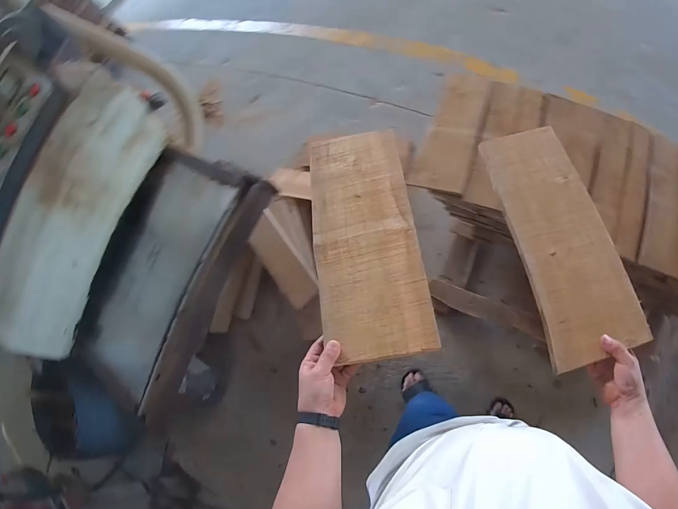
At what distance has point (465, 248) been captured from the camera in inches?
56.62

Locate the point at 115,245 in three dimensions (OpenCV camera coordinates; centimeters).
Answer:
(-66.9, -3.2, 99.0)

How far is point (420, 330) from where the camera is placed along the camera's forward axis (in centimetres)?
58.1

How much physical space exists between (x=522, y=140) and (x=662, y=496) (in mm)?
741

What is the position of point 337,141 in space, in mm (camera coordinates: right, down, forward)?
(-10, -262, 862)

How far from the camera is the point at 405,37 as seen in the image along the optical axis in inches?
78.69

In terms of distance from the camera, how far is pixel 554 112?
1.10m

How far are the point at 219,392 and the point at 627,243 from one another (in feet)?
5.68

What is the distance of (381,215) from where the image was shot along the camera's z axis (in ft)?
2.35

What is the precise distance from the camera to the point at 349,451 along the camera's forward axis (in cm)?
147.2

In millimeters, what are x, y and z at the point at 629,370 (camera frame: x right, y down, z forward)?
(442, 181, 442)

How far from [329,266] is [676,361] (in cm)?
160.0

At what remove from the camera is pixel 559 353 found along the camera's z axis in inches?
20.56

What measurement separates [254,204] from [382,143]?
32.7 cm

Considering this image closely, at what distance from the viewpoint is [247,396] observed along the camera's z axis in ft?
5.12

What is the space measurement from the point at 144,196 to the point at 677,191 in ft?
5.49

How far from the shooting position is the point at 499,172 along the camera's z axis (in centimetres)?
71.2

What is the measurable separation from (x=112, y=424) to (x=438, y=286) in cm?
158.8
